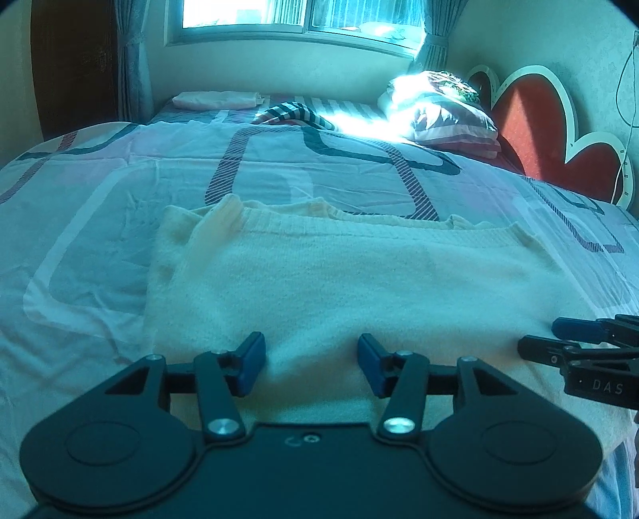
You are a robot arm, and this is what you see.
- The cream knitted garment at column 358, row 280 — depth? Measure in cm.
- 20.6 cm
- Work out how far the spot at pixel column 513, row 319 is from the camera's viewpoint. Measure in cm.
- 19.3 cm
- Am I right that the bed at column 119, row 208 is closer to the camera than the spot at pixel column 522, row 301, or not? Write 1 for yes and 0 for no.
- 0
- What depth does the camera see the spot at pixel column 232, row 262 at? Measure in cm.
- 20.4 cm
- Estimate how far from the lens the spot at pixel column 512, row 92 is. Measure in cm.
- 116.5 cm
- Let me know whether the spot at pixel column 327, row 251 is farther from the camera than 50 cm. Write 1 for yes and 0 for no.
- 0
